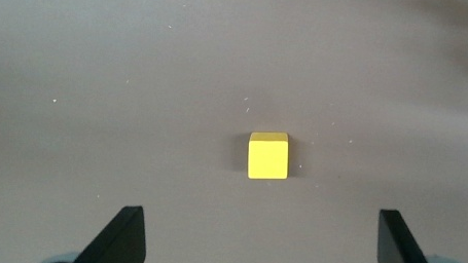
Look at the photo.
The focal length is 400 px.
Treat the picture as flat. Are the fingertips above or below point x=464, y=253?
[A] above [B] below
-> [A]
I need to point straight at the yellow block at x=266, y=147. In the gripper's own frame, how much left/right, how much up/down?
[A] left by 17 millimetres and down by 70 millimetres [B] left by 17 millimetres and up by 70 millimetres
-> [A]
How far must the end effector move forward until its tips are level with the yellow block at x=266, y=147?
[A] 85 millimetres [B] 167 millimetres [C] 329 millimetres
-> [C]
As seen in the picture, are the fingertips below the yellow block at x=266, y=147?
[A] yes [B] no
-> [A]
